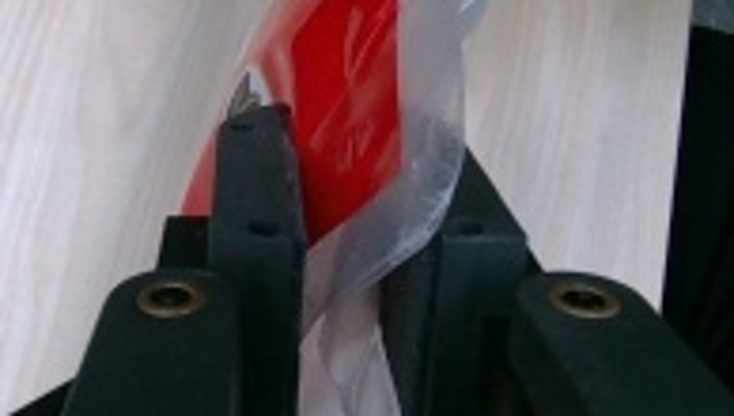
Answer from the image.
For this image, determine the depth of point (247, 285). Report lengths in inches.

3.3 in

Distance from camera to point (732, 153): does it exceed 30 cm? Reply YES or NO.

YES

